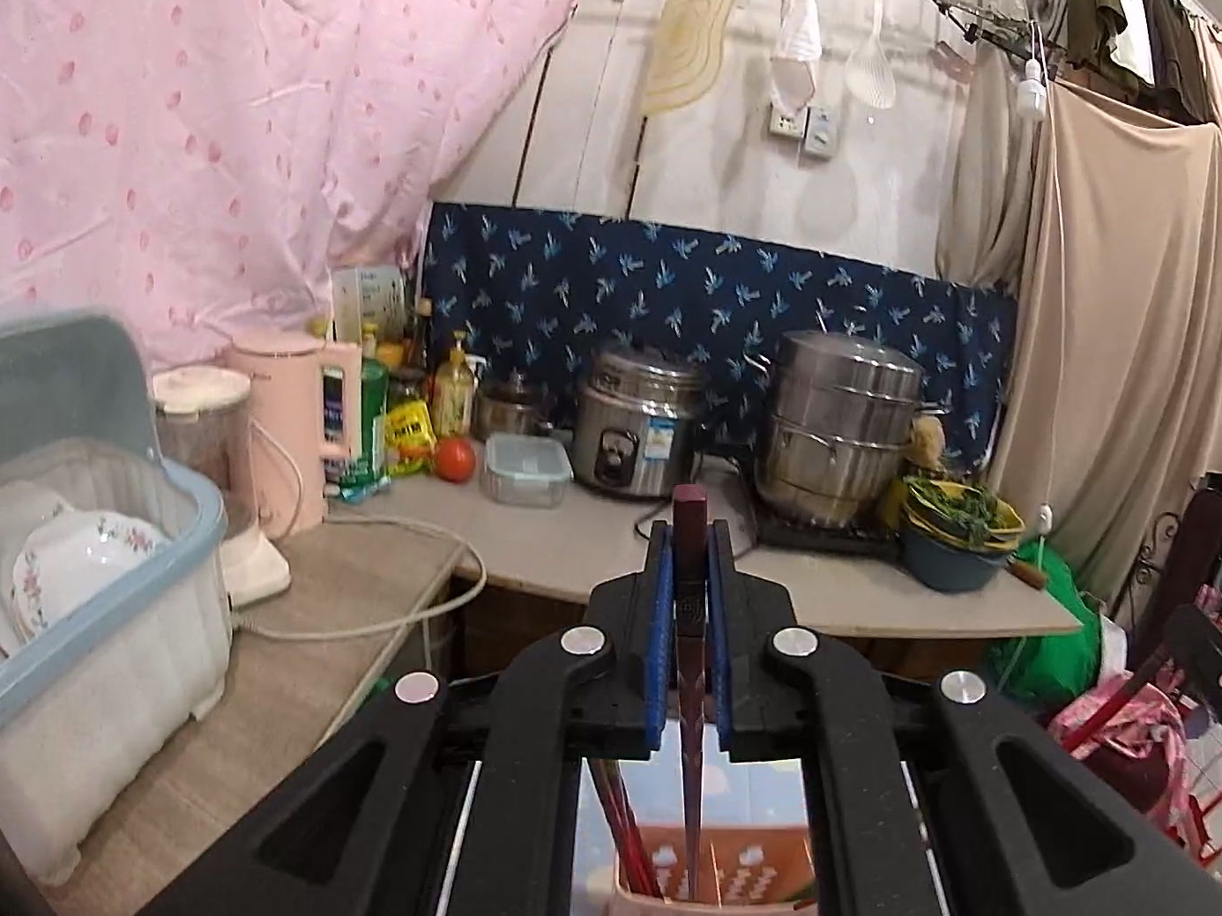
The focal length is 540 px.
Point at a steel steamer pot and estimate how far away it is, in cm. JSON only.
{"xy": [846, 399], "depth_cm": 86.9}
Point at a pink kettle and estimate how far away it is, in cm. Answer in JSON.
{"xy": [283, 364], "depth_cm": 51.6}
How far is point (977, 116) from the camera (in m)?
1.152
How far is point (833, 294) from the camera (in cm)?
120.6
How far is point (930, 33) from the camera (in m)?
1.181
